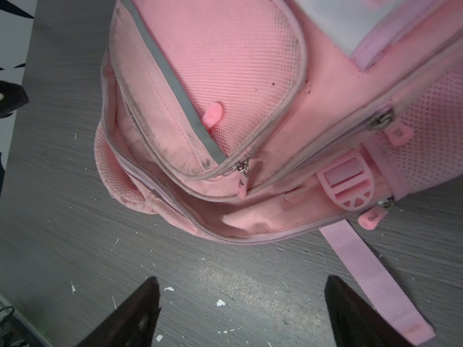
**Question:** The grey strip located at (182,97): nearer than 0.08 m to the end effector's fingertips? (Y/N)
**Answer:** N

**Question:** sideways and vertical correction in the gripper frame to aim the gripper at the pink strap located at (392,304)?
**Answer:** The sideways and vertical offset from the gripper's axis to the pink strap located at (392,304) is 0.124 m right and 0.075 m down.

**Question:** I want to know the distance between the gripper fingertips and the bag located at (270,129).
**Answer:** Straight-line range from the fingertips to the bag located at (270,129): 0.091 m.

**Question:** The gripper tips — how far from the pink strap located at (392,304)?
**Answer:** Distance from the fingertips to the pink strap located at (392,304): 0.150 m.

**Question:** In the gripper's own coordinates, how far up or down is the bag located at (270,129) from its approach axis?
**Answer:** The TCP, moving up or down in the tool frame to center on the bag located at (270,129), needs to go 0.053 m up.

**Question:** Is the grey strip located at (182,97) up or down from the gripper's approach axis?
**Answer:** In the end effector's frame, pointing straight at the grey strip located at (182,97) requires the gripper to move up.

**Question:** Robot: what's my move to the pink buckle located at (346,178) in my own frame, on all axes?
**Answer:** In the end effector's own frame, reaching the pink buckle located at (346,178) takes a move of 0.075 m right, 0.021 m up and 0.062 m forward.

